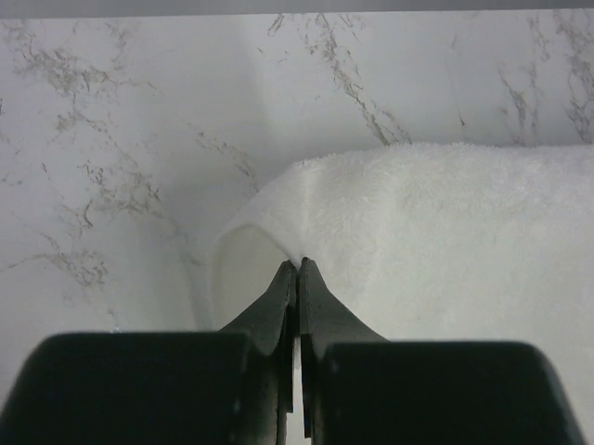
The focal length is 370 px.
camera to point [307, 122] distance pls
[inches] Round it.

Looks like 9 in.

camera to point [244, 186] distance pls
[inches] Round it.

Looks like 9 in.

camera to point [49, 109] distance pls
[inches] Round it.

Looks like 7 in.

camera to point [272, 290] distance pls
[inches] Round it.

Looks like 4 in.

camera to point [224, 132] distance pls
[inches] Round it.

Looks like 9 in.

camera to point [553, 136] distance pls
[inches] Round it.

Looks like 13 in.

